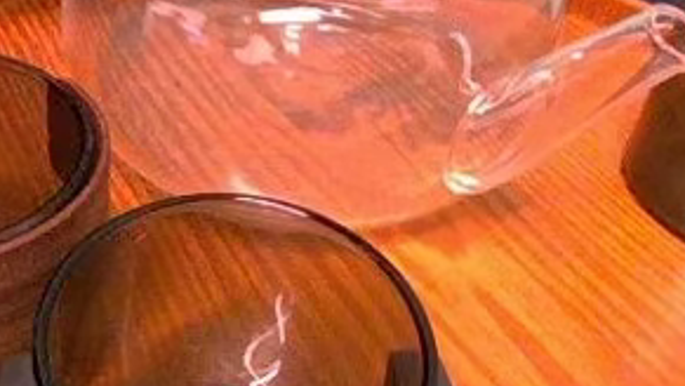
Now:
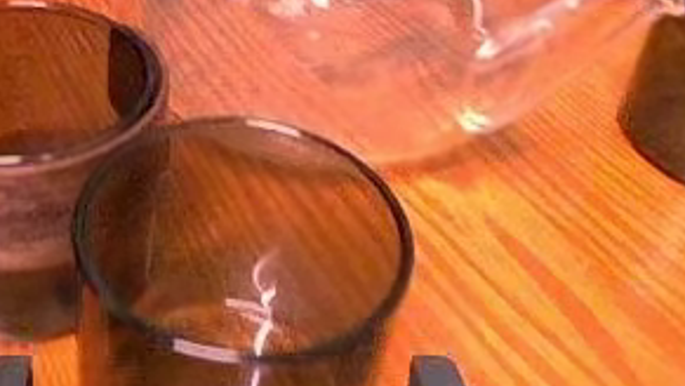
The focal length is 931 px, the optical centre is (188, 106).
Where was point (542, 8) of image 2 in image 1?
[542, 59]
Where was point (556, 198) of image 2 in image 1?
[556, 265]
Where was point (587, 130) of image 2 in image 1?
[589, 185]
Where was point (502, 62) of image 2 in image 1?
[496, 118]
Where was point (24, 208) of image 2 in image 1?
out of view
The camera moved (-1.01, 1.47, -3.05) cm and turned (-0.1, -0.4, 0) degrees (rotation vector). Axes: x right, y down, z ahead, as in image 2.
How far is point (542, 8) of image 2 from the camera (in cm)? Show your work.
Match in image 1: (542, 59)
Lens distortion: small
Corrected for the turn = (542, 59) rotated by (0.1, 0.4, 0) degrees = (549, 57)
Disparity in y = 57 - 8 = 49 px
Pixels from centre = 57 - 106 = -49 px
Depth = (focal length * move down - pixels from centre * move ahead) / disparity = (931 * 1.47 - (-49) * (-3.05)) / 49 = (1368.57 - 149.45) / 49 = 1219.12 / 49 = 24.9 cm
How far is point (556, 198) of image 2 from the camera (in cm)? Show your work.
Match in image 1: (556, 265)
Lens distortion: small
Corrected for the turn = (556, 265) rotated by (0.1, 0.4, 0) degrees = (563, 264)
Disparity in y = 264 - 198 = 66 px
Pixels from centre = 264 - 106 = 158 px
Depth = (focal length * move down - pixels from centre * move ahead) / disparity = (931 * 1.47 - 158 * (-3.05)) / 66 = (1368.57 - (-481.9)) / 66 = 1850.47 / 66 = 28.0 cm
